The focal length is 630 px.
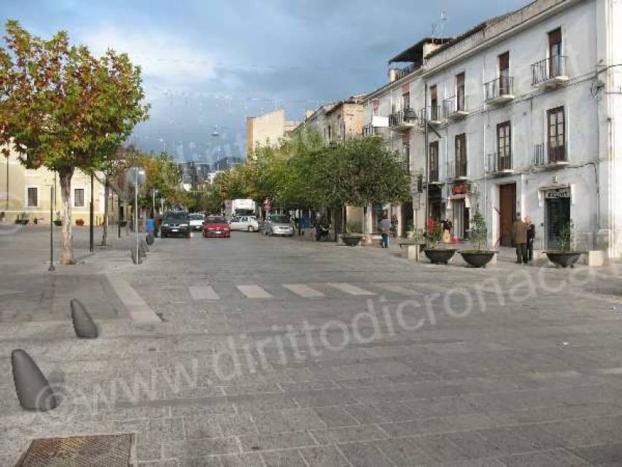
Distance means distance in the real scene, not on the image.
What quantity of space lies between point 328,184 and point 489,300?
20.7 metres

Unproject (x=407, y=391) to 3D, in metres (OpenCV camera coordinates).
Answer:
(0.87, 1.42, 5.62)

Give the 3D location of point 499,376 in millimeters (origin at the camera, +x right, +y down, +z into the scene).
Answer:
(1861, 1412, 6176)

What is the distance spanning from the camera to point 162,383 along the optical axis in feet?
19.3

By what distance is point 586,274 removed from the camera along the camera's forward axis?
17703 mm

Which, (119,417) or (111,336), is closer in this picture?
(119,417)

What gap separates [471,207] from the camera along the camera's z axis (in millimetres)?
33750

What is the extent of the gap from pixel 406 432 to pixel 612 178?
73.6 feet

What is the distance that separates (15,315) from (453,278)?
1078 cm

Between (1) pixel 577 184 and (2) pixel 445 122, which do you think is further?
(2) pixel 445 122

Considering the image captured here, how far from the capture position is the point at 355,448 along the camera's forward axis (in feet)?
13.8

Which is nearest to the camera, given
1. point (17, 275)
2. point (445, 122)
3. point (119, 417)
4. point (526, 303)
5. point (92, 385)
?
point (119, 417)

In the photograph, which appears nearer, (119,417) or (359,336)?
(119,417)

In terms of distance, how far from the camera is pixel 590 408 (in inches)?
202

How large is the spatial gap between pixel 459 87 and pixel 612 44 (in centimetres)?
1205

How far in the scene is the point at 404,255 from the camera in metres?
24.6

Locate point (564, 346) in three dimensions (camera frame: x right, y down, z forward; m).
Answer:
(3.14, 1.40, 7.77)

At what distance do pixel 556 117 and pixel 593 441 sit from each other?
989 inches

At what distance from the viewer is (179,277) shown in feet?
51.5

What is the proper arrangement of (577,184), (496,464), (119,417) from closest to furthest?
(496,464), (119,417), (577,184)

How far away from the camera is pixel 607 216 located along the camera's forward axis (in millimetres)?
24062

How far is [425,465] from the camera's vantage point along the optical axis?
3932 mm

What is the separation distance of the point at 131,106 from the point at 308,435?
15.7 meters
